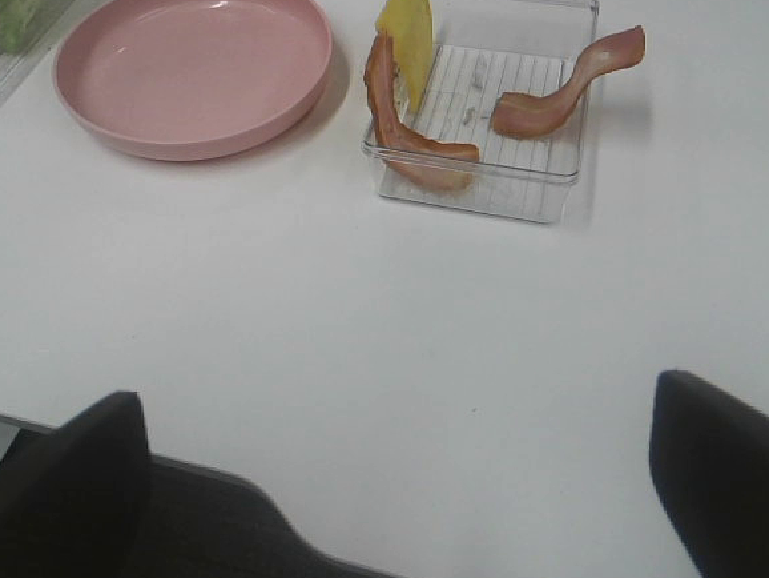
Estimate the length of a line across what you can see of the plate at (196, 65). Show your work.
Physical size ~ 19.4 cm
Edge pixels: (59, 94), (332, 40)
Apparent size = sqrt((332 - 59)**2 + (94 - 40)**2) = 278 px
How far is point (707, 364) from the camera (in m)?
0.359
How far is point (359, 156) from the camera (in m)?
0.461
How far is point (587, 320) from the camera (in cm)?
37.7
